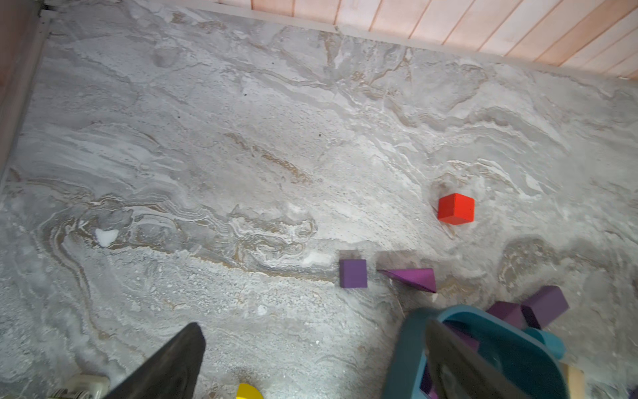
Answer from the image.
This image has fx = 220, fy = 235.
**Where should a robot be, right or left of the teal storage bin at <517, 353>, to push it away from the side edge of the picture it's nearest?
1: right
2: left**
1

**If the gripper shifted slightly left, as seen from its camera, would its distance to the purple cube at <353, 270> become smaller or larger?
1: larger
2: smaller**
1

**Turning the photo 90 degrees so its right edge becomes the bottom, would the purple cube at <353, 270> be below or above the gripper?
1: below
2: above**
1

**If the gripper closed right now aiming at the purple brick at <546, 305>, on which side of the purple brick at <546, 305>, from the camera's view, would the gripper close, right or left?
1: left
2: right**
1

